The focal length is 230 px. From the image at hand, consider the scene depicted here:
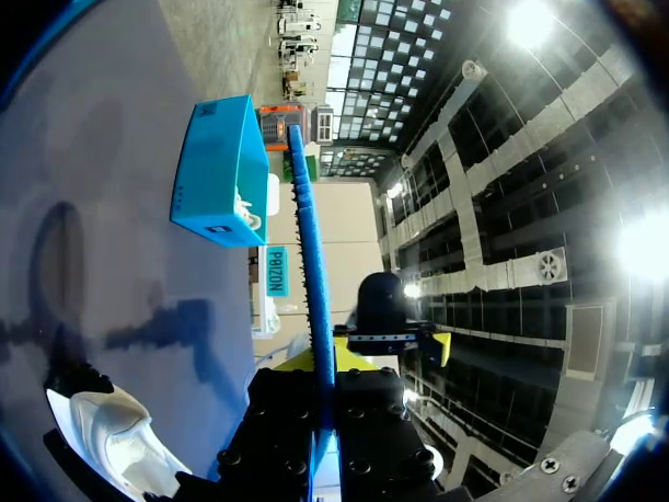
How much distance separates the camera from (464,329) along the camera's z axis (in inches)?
208.58

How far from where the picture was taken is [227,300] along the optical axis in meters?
0.692

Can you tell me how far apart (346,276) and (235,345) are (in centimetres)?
182.6

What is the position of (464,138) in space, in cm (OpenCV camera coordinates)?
(359.7, -310.9, 510.5)

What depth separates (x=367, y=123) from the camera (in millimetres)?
7397

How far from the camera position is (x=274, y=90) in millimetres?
5191

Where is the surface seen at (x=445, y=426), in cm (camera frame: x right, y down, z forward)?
(351.9, 544.5, 505.8)

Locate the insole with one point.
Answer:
(308, 242)

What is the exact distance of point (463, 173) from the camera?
204.96 inches

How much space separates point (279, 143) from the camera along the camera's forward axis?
334.4cm

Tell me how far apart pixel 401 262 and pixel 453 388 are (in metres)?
4.720

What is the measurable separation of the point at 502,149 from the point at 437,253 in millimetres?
3609

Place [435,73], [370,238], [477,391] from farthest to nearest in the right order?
[435,73] → [477,391] → [370,238]

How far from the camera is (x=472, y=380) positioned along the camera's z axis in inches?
182.75

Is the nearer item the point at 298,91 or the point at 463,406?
the point at 463,406

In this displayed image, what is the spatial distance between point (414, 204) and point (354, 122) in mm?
3611

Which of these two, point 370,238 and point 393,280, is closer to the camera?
point 393,280

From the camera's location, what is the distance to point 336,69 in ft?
17.714
